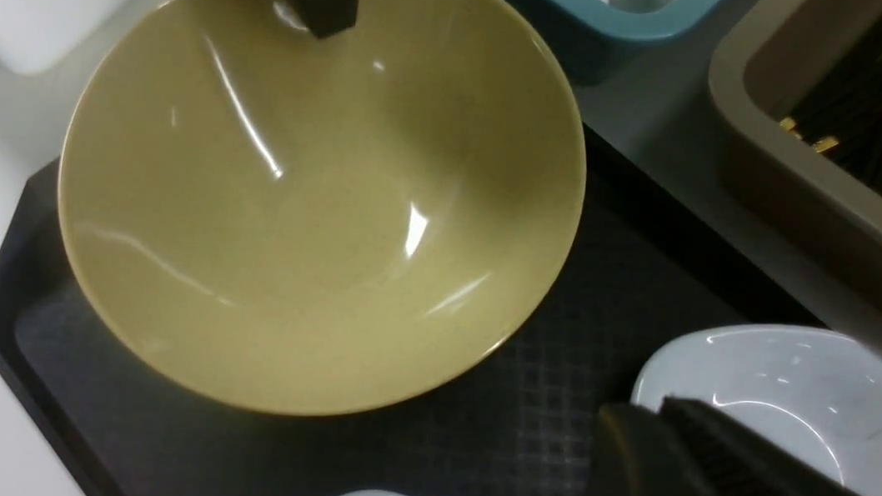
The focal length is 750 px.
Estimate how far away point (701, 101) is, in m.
0.408
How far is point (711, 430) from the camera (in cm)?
9.8
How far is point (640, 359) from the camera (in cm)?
35.8
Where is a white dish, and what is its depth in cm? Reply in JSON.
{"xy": [794, 379], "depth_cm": 33.5}
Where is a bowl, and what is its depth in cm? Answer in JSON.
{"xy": [323, 187], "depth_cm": 38.2}
